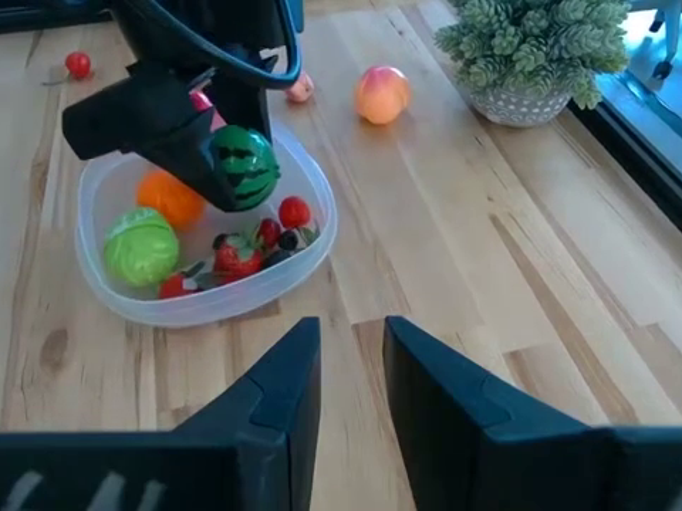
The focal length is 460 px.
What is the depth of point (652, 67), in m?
2.451
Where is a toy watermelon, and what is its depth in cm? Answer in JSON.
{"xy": [242, 168], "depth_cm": 26.4}
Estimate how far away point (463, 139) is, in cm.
43.4
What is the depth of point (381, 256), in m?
0.352
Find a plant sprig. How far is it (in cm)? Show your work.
Pixel: (533, 51)
Opposite edges: (448, 54), (625, 54)
Size in the image = 625 − 448 = 177 px
Actual size ≈ 13.5 cm
Distance = focal length × actual size ÷ size in the image = 460 × 13.5 ÷ 177 = 35.1 cm
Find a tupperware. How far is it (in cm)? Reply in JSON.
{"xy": [121, 290], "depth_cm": 30.7}
